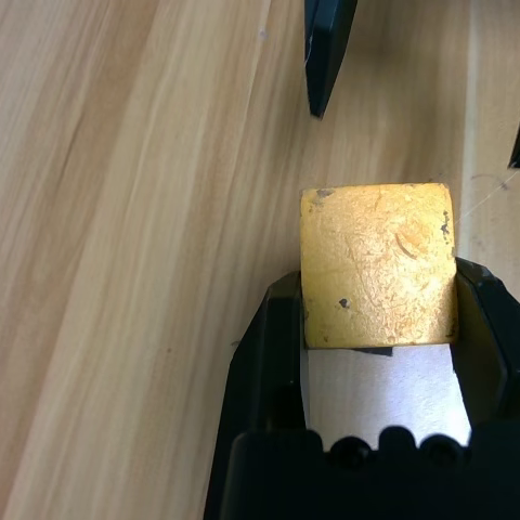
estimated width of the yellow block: 39 mm
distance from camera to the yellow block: 110 mm
